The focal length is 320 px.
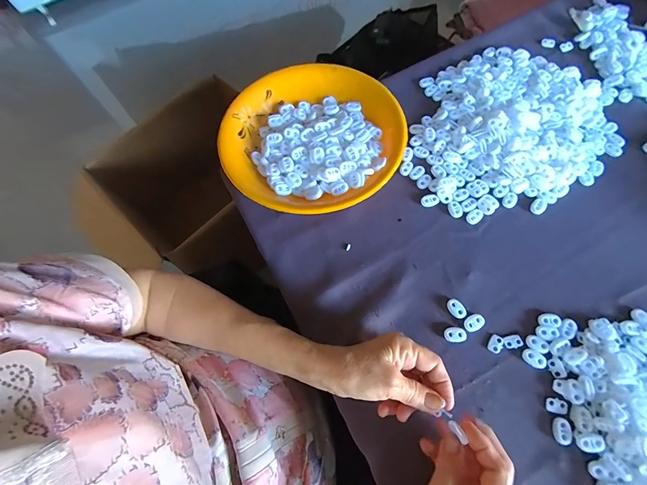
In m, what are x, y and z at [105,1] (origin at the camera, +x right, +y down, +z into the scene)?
(-1.283, -1.422, 1.905)

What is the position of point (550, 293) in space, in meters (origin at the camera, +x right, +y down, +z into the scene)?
(0.256, 0.058, 0.364)

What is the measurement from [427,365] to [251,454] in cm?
16.8

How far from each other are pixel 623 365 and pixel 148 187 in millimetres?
1194

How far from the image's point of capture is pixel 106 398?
19.9cm

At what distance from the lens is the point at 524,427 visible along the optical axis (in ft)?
1.043

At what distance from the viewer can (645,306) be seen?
353mm

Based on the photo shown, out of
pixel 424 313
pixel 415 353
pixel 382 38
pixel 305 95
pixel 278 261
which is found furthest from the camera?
pixel 382 38

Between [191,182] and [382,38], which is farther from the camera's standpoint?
[191,182]

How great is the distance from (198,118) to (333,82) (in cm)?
58.2

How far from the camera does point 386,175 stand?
15.60 inches

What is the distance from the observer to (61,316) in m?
0.232

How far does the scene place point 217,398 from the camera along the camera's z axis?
28.4cm

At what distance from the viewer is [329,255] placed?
398 millimetres

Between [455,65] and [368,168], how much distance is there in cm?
26.1

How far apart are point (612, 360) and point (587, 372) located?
0.027m

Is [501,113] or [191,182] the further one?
[191,182]

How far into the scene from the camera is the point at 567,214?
15.82 inches

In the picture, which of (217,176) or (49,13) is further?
(49,13)

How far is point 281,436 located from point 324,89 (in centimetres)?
44.8

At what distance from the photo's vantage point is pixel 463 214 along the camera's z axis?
1.340 feet

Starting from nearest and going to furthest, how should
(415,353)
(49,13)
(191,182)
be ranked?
1. (415,353)
2. (191,182)
3. (49,13)

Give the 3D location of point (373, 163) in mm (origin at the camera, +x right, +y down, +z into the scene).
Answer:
(64, -101, 412)
